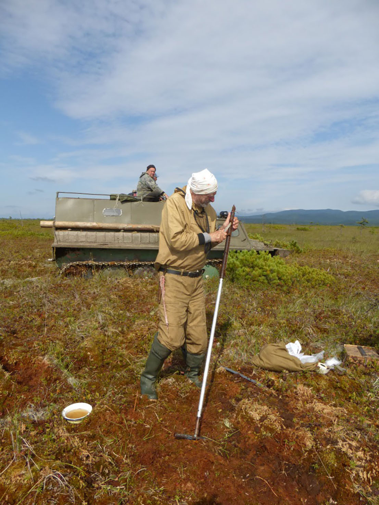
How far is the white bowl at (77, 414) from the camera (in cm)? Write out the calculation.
Edge pixels: (64, 418), (91, 405)
Physical span ≈ 31.7 cm
Span in the image = √((91 − 64)² + (418 − 405)²) = 30 px
Focal length ≈ 310 px
Depth = focal length × physical span / span in the image = 310 × 31.7 / 30 = 327.6 cm
